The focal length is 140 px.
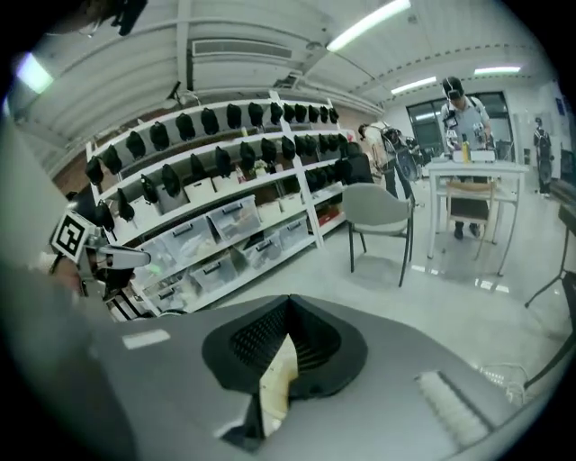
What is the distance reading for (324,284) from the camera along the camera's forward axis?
1155 millimetres

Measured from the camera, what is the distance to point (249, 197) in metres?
1.103

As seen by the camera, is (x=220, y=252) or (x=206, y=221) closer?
(x=206, y=221)

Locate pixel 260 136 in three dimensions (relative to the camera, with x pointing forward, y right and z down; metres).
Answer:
(1.178, -0.295, -0.920)

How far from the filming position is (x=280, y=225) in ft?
4.973

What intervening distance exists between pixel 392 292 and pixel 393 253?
1.619 ft

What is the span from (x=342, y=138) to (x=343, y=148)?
0.382m

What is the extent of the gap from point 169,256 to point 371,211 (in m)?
1.542

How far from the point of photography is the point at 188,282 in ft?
3.542

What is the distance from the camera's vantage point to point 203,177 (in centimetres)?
101.3

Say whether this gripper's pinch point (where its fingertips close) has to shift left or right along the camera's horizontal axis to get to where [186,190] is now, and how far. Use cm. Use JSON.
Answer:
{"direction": "left", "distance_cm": 86.0}

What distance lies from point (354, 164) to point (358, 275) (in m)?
1.238

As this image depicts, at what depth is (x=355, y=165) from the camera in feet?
4.663

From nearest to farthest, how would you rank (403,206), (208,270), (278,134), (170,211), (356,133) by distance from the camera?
(403,206), (170,211), (208,270), (278,134), (356,133)

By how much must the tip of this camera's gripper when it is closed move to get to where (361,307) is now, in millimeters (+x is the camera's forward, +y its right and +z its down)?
(707, 505, 497)

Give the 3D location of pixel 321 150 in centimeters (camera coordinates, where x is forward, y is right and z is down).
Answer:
(161.0, 41.1, -102.6)

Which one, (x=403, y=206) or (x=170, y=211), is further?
(x=170, y=211)

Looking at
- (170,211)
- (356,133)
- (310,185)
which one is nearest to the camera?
(170,211)

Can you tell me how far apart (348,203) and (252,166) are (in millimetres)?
917

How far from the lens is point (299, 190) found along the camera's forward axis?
6.041 ft

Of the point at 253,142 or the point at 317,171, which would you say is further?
the point at 317,171

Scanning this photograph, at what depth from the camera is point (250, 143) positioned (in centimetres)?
119.3

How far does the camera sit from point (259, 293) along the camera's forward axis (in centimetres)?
129.9

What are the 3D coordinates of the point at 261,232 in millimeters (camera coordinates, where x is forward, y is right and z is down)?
(1432, -309, 38)

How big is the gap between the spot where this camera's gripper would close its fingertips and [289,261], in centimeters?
162.4

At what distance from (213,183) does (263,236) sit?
27.35 inches

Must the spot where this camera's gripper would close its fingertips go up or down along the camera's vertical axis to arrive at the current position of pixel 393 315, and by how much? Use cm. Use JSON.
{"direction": "down", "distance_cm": 49.7}
